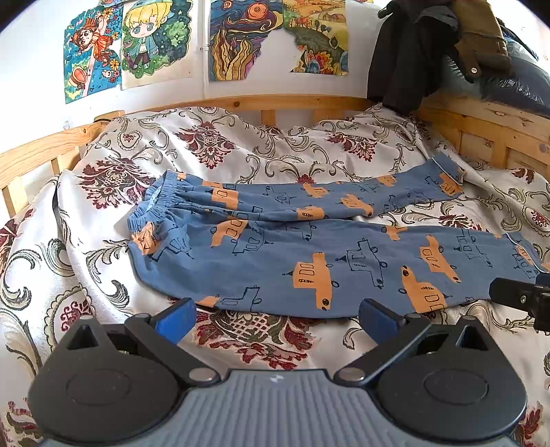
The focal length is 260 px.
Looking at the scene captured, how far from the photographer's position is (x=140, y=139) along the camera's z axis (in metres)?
0.48

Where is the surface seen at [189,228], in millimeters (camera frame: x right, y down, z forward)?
(-123, -14, 348)

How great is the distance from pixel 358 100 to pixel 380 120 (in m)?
0.22

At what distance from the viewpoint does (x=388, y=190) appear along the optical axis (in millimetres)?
492

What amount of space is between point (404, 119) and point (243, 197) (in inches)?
22.82

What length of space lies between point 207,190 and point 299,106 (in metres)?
0.59

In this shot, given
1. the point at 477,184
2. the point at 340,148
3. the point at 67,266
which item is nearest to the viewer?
the point at 67,266

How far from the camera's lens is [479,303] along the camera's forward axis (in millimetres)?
215

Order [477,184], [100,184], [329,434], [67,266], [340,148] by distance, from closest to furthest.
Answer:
1. [329,434]
2. [67,266]
3. [100,184]
4. [477,184]
5. [340,148]

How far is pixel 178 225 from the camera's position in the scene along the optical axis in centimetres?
34.4

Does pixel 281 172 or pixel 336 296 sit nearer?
pixel 336 296

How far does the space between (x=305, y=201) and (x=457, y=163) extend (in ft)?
1.25

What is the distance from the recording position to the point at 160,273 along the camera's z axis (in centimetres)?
27.0

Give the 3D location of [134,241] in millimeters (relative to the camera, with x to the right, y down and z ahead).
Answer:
(-176, 3, 279)

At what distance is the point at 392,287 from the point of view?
26.6cm

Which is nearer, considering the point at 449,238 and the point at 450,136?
the point at 449,238

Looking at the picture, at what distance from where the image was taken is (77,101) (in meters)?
0.62

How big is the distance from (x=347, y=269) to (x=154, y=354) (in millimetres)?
256

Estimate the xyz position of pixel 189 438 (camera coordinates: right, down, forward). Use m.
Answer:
(-0.017, 0.040, 0.037)

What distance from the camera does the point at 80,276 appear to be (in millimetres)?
182

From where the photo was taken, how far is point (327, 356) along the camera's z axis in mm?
202

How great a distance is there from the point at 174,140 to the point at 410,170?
57.3cm
